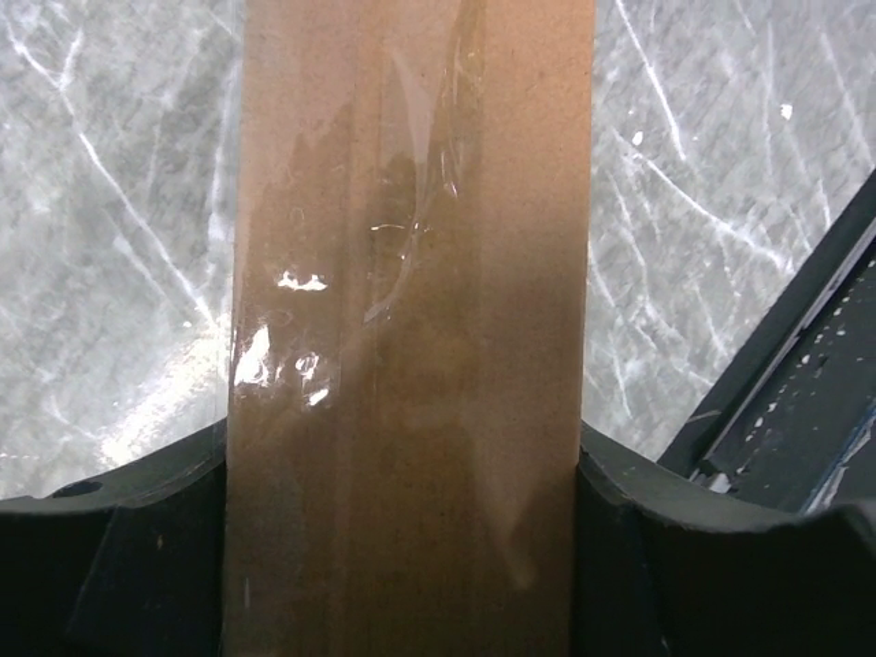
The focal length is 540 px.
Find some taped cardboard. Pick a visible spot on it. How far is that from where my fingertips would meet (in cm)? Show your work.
Where the fingertips would meet: at (414, 395), depth ≈ 14.9 cm
Taped cardboard: at (415, 149), depth ≈ 9.8 cm
Forward = object depth − fingertip depth = 9.8 − 14.9 = -5.1 cm
Right of the fingertips ≈ 0.2 cm
Down from the fingertips ≈ -5.1 cm
Straight-line distance = √(forward² + right² + down²) = √((-5.1)² + 0.2² + (-5.1)²) = 7.2 cm
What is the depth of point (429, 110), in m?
0.098
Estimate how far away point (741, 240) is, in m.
0.323
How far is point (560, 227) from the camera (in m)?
0.100
